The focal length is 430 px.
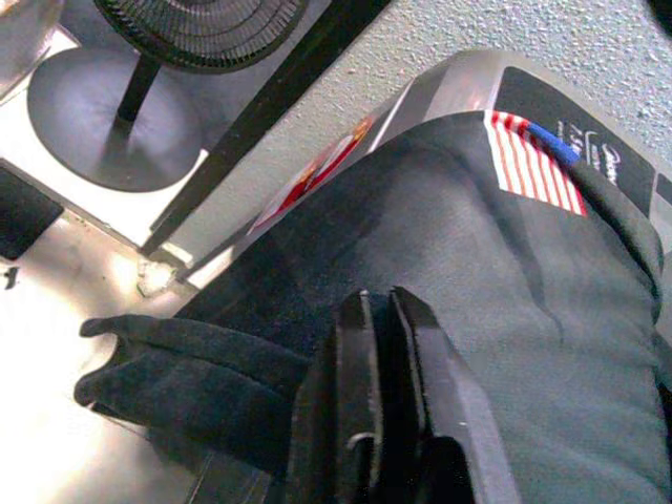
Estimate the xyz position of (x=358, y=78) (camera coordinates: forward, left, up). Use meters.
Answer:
(0.400, -0.023, 0.158)

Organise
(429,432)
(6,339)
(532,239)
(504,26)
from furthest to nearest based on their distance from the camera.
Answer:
(6,339), (504,26), (532,239), (429,432)

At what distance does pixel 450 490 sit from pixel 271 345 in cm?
5.9

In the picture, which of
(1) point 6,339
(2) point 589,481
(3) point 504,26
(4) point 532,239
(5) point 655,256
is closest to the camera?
(2) point 589,481

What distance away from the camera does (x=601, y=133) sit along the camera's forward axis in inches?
9.63

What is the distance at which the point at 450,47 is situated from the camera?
35.3 centimetres

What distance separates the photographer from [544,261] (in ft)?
0.492

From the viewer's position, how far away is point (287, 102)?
1.454 ft

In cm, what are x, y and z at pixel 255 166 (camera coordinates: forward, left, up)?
(52.3, 9.8, 9.7)

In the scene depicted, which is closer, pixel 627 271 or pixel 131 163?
pixel 627 271

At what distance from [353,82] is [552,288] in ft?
1.036

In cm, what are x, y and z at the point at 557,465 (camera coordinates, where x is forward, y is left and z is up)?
(11.0, -5.8, -5.8)

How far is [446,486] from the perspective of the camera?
0.062 m

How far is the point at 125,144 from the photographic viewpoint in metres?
0.753

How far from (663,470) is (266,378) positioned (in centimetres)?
12.3

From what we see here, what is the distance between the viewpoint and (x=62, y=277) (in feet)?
2.254

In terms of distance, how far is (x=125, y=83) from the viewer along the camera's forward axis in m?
0.787

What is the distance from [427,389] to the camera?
0.070 metres

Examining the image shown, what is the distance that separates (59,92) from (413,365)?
0.850 metres

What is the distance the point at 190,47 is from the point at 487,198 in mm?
523

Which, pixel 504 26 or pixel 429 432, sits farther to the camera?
pixel 504 26

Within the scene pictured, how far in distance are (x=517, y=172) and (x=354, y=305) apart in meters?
0.113

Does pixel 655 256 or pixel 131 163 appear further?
pixel 131 163
